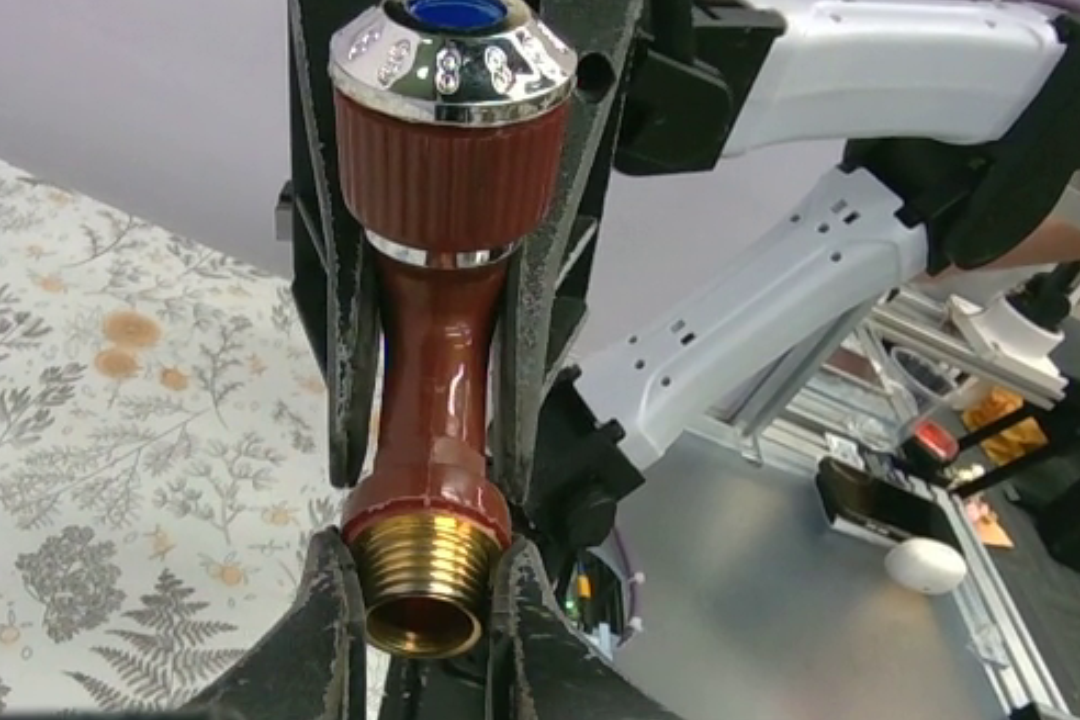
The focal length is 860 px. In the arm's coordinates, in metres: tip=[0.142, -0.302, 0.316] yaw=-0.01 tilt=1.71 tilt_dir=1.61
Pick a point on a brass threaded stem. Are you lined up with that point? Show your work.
Brass threaded stem: at (424, 563)
Going straight down, the gripper lands at: (438, 563)
Error right in the picture ~ -0.008 m
Error up in the picture ~ -0.016 m
Picture right, in the arm's axes = (cos(yaw), sin(yaw)) = (cos(-0.01), sin(-0.01)) = (1.000, -0.010)
Picture up, in the arm's axes = (-sin(yaw), cos(yaw)) = (0.010, 1.000)
Move = error right * picture right + error up * picture up = -0.008 * (1.000, -0.010) + (-0.016) * (0.010, 1.000) = (-0.008, -0.016) m
Target = tip + move = (0.142, -0.302) + (-0.008, -0.016) = (0.134, -0.318) m
Length of the move = sqrt((-0.008)**2 + (-0.016)**2) = 0.018 m
Lined up (within 0.02 m)? 0.018 < 0.02, so yes
